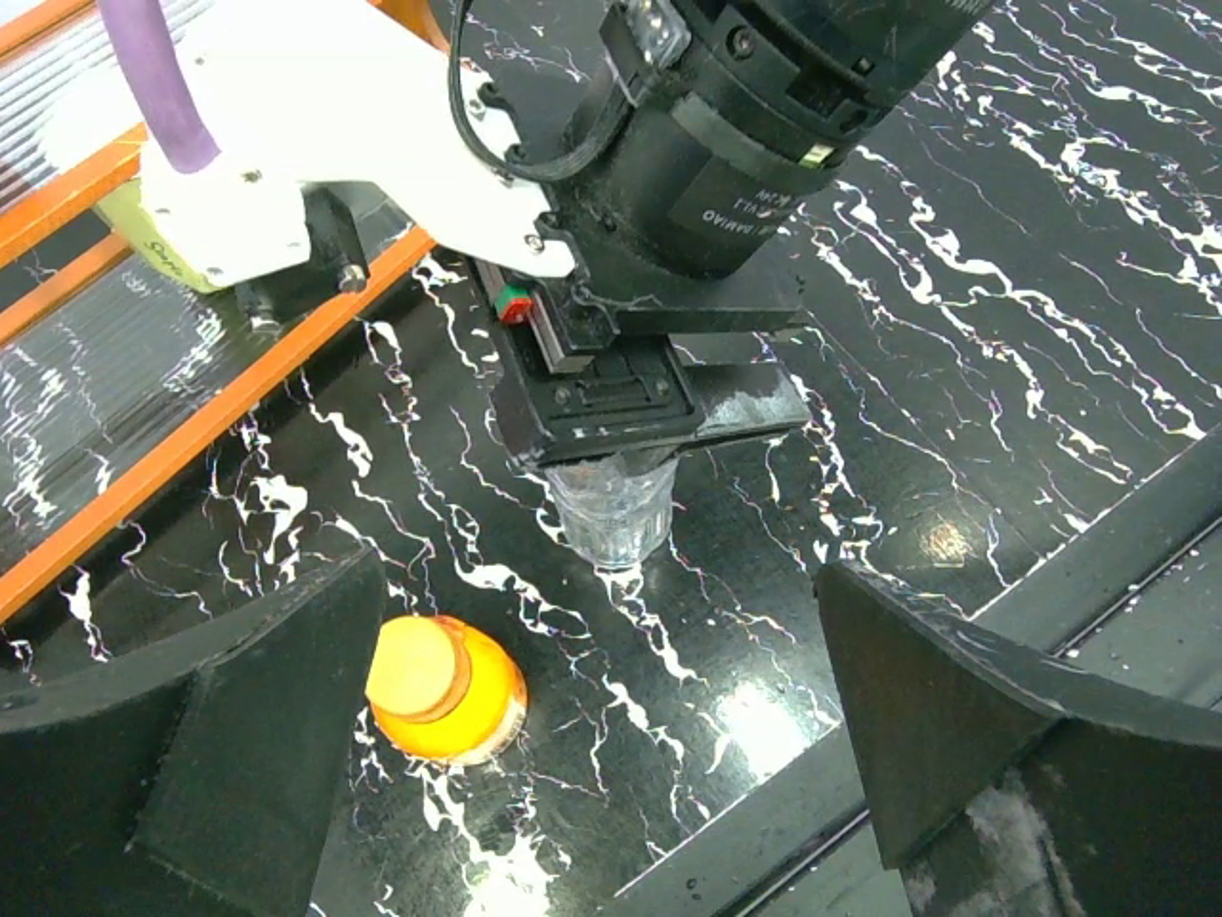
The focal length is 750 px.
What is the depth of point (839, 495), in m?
0.446
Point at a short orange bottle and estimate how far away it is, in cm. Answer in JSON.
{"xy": [443, 688], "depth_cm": 29.0}
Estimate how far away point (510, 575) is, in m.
0.431
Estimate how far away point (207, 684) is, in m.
0.084
